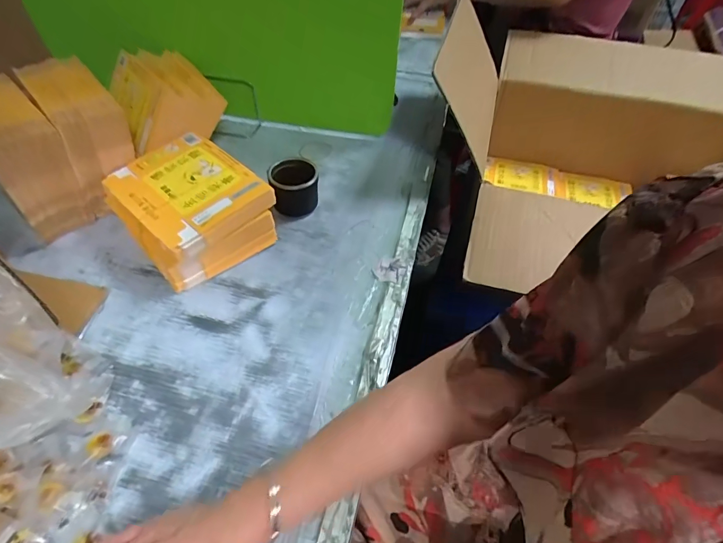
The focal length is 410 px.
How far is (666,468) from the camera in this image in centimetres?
16.3

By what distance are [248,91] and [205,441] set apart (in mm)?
524

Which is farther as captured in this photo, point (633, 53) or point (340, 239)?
point (633, 53)

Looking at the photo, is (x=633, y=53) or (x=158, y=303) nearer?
(x=158, y=303)

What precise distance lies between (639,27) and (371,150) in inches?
57.75

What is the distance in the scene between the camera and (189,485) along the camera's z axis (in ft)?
1.161

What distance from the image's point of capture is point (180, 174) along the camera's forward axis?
1.648ft

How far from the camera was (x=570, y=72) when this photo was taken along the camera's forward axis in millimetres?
785

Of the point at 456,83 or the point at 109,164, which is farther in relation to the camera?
the point at 456,83

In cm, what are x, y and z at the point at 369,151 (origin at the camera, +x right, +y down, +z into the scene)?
(1.3, -19.2, 65.6)

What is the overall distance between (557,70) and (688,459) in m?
0.807

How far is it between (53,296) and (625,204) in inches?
21.66

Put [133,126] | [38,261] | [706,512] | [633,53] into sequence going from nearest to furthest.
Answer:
[706,512] < [38,261] < [133,126] < [633,53]

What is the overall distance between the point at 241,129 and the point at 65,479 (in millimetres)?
527

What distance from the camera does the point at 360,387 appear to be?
1.358ft

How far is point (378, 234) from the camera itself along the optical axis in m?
0.553

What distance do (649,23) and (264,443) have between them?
1.907 metres

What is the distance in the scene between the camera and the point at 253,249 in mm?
513

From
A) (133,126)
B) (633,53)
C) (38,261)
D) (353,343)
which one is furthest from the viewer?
(633,53)

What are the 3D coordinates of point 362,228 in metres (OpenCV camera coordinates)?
(0.002, -0.059, 0.557)

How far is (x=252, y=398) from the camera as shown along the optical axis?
0.404m

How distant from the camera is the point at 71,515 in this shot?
32.2 centimetres

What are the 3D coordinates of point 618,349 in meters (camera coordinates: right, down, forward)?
(0.123, 0.037, 0.195)
